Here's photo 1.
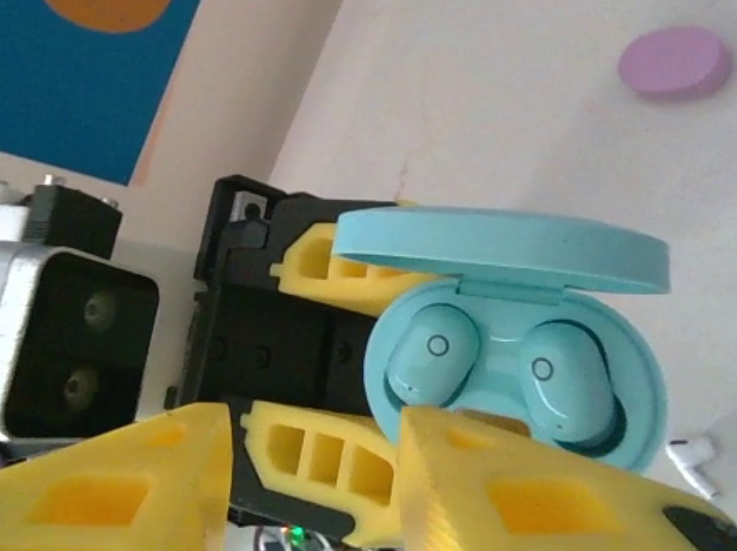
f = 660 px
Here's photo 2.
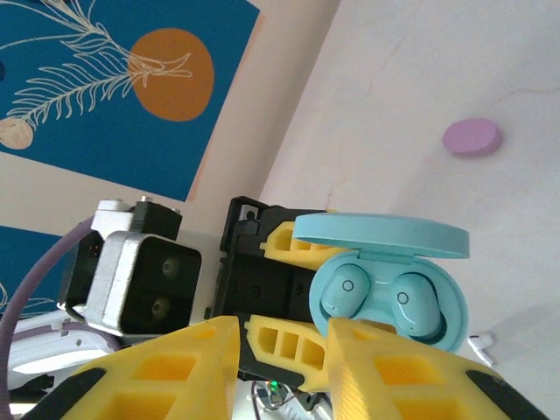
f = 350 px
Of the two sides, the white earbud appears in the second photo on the right.
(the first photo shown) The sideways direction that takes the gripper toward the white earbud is right.
